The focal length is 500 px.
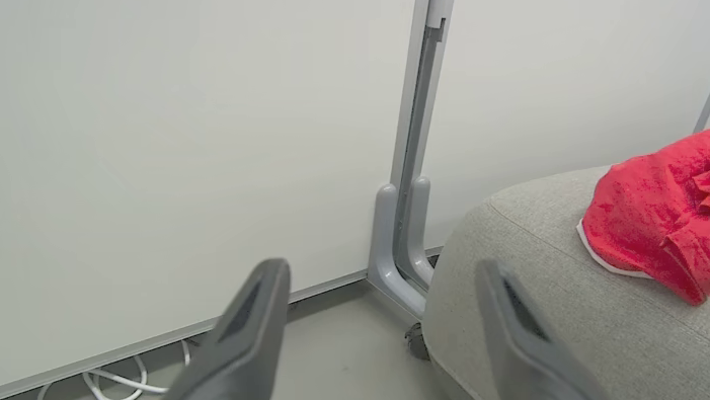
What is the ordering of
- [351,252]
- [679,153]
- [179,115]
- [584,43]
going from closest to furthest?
1. [679,153]
2. [179,115]
3. [351,252]
4. [584,43]

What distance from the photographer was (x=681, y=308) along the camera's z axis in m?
0.390

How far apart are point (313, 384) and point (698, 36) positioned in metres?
1.218

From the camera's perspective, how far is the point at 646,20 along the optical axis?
1027mm

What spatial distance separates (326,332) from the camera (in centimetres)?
84.7

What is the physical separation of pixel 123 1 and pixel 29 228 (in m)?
0.258

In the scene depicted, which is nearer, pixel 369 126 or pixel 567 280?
pixel 567 280

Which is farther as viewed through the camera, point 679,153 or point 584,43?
point 584,43

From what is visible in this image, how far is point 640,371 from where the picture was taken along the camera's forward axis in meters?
0.391

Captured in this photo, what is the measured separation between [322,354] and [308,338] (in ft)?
0.151

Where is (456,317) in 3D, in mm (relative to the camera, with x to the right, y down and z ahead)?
(124, 145, 589)

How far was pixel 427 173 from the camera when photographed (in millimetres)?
874

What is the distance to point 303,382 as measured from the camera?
0.739m

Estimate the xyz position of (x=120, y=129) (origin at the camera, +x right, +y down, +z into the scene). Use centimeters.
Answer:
(-25.3, -7.6, 56.1)

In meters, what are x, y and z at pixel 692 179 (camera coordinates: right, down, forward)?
(0.300, -0.019, 0.415)

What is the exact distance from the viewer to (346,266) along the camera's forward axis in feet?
2.807

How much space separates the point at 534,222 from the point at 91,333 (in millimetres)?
560

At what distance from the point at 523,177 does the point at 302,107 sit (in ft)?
1.853

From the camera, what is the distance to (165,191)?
2.026 ft

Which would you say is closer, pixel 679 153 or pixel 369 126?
pixel 679 153

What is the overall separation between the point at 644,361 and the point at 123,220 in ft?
1.878

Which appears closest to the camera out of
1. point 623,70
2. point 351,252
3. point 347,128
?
point 347,128

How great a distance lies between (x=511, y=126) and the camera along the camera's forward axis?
3.093 ft
